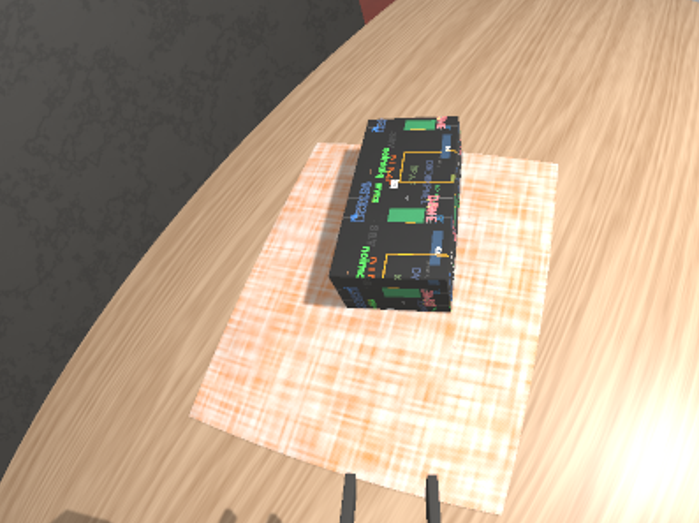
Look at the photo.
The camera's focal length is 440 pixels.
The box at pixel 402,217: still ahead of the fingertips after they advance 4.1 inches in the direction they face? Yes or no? yes
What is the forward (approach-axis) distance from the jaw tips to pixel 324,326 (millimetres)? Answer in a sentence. Along the tool axis, pixel 324,326 sits beyond the tool tip by 193 millimetres.
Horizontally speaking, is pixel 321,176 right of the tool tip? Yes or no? no
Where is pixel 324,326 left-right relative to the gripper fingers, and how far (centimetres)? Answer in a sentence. The side-to-side move that centers the gripper on pixel 324,326 is 5.1 centimetres to the left.
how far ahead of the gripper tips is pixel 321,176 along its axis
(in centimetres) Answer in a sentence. Depth-wise, along the approach, pixel 321,176 lies in front of the fingers by 32.2 centimetres.
